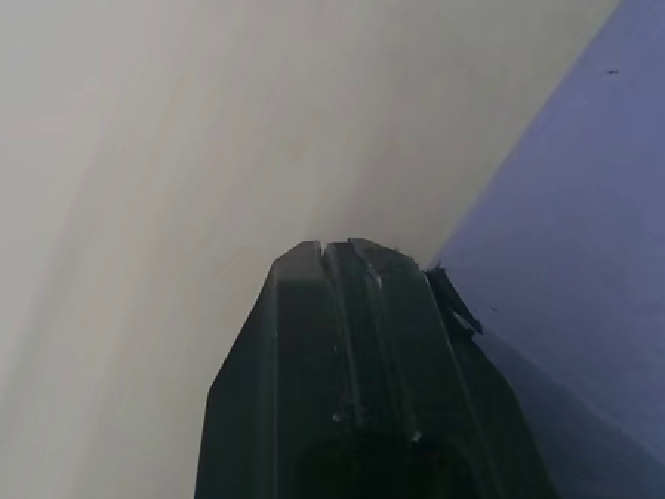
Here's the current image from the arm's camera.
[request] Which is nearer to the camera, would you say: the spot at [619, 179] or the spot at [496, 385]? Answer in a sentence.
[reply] The spot at [496, 385] is nearer the lens.
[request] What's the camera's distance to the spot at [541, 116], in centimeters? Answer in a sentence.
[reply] Its depth is about 9.7 cm.
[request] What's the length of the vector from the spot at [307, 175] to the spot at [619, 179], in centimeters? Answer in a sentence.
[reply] I'd say 5.9 cm.
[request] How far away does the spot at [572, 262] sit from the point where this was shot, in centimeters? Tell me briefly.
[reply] Approximately 8.4 cm.
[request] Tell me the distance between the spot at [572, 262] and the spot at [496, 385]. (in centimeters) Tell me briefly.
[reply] roughly 2.8 cm
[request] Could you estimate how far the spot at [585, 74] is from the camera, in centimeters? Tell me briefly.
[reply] 9.4 cm or so.
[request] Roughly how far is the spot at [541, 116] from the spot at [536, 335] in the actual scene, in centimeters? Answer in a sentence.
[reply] It comes to 3.7 cm.
